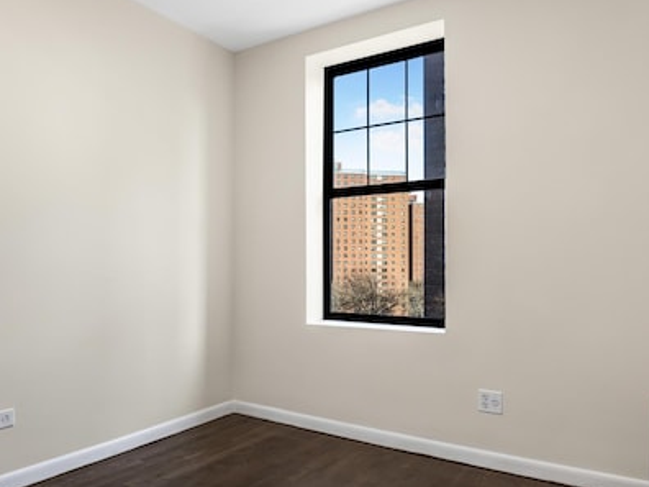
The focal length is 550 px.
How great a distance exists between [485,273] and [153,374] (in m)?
2.12

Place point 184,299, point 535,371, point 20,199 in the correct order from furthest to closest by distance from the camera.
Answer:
point 184,299, point 535,371, point 20,199

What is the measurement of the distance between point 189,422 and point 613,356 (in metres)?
2.56

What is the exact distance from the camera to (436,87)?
3.73 m

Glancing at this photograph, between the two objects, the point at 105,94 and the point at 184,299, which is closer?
the point at 105,94

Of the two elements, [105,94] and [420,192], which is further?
[420,192]

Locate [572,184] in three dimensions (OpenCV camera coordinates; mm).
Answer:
(1255, -301, 3058)

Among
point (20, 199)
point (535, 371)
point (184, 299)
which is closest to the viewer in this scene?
point (20, 199)

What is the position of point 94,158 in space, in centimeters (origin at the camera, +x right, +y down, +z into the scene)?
(-134, -50, 308)

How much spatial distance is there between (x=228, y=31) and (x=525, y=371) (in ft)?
9.54

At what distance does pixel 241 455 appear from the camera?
324cm

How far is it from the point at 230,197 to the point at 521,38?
7.14 ft

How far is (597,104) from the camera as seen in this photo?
3020 millimetres

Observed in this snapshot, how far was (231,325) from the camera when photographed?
418 centimetres

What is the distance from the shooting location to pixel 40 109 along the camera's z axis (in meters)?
2.76

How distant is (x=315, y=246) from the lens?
403 centimetres

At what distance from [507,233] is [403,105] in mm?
1179

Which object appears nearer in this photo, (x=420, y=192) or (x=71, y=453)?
(x=71, y=453)

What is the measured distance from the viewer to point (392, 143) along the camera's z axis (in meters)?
3.88

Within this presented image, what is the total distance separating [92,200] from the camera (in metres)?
3.05

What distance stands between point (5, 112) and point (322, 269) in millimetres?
2328

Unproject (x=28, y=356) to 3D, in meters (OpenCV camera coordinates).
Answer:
(-1.53, 0.59, 2.67)

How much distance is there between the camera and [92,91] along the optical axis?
308 centimetres
